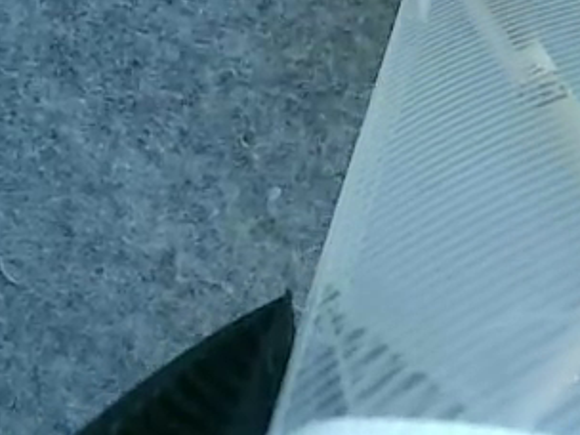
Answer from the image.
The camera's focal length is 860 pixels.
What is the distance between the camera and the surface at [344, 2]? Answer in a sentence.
The distance from the camera to the surface at [344, 2] comes out to 23.9 centimetres.

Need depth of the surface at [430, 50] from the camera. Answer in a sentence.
In camera coordinates, the surface at [430, 50] has a depth of 24.8 centimetres.

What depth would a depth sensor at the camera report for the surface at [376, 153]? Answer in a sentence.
The photo places the surface at [376, 153] at a depth of 24.7 centimetres.

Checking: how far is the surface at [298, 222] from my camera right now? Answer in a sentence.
Measured from the camera, the surface at [298, 222] is 25.0 centimetres away.

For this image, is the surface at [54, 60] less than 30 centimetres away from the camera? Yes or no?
Yes.

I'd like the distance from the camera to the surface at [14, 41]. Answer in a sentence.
Along the camera's viewing axis, the surface at [14, 41] is 24.0 centimetres out.

